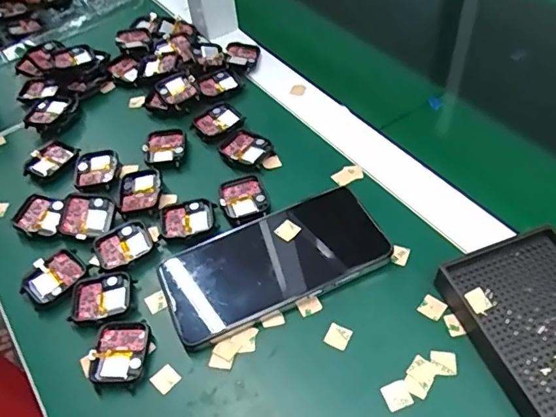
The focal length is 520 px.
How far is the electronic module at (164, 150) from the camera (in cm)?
47.8
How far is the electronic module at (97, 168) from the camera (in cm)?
47.0
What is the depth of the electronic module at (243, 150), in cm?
46.9
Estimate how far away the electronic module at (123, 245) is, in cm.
41.3
